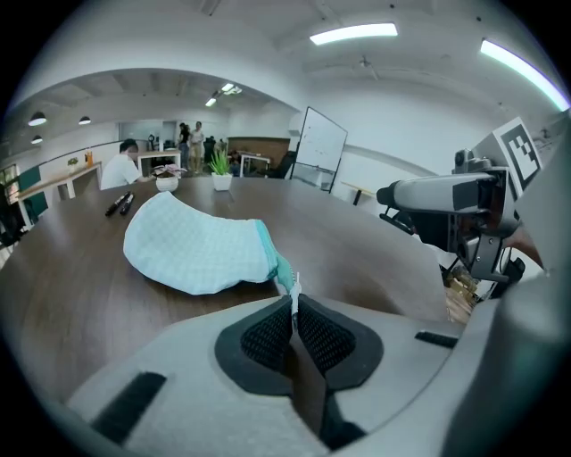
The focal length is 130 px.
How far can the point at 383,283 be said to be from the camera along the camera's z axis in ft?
0.608

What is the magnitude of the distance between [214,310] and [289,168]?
3.202 meters

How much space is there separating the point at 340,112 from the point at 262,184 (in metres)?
3.117

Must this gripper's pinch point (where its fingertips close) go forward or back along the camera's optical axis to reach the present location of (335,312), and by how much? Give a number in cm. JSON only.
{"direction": "back", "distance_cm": 3.3}

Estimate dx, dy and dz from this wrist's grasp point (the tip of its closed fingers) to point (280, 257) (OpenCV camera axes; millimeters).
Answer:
(-20, -19, 50)

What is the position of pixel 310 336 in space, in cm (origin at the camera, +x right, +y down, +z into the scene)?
(1.4, 7.6, 8.0)

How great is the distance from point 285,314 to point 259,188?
17.72 inches

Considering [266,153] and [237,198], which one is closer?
[237,198]

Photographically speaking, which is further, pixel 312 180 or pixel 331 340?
pixel 312 180

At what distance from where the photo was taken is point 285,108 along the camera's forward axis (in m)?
3.151

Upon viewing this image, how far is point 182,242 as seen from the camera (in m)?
0.131

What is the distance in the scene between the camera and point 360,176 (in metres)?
2.435

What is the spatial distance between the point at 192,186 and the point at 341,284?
0.474m

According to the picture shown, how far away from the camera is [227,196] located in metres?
0.347

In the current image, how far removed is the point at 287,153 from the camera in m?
3.129

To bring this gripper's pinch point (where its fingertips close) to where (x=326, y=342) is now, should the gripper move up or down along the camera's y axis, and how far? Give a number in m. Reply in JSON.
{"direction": "down", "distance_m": 0.019}

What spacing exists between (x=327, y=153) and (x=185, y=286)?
2736mm

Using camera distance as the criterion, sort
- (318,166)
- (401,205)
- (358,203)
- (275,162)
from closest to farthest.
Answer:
(401,205)
(318,166)
(358,203)
(275,162)

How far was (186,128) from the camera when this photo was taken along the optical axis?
2895 millimetres

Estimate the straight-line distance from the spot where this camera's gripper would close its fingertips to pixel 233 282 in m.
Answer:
0.068

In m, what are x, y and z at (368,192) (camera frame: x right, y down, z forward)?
(1.327, -0.632, 2.103)

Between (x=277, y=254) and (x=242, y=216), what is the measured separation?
0.149 metres

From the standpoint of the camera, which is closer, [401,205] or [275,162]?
[401,205]

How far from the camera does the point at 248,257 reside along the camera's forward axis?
6.17 inches

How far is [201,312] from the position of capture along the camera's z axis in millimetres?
99

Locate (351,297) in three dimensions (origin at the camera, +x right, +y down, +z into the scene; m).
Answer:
(0.078, 0.088, 0.154)

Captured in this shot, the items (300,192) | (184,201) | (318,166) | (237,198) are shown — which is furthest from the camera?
(318,166)
